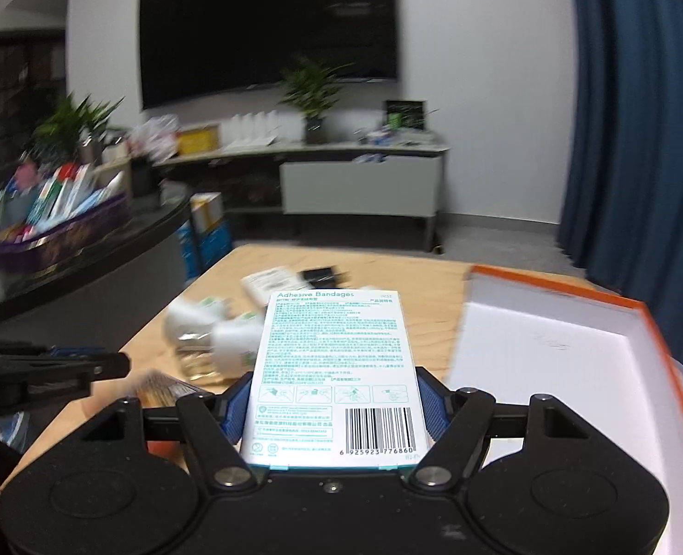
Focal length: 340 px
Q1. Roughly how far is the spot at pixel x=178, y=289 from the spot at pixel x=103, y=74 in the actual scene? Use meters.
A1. Approximately 1.924 meters.

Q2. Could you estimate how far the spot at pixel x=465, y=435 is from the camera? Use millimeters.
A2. Roughly 68 millimeters from the viewpoint.

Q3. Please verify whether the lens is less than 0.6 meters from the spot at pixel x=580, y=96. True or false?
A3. False

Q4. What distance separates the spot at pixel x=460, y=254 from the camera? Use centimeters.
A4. Roughly 143.9 centimeters.

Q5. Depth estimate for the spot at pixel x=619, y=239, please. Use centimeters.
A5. It's roughly 106.2 centimeters from the lens.

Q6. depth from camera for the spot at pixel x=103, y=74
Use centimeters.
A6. Estimated at 148.7 centimeters.

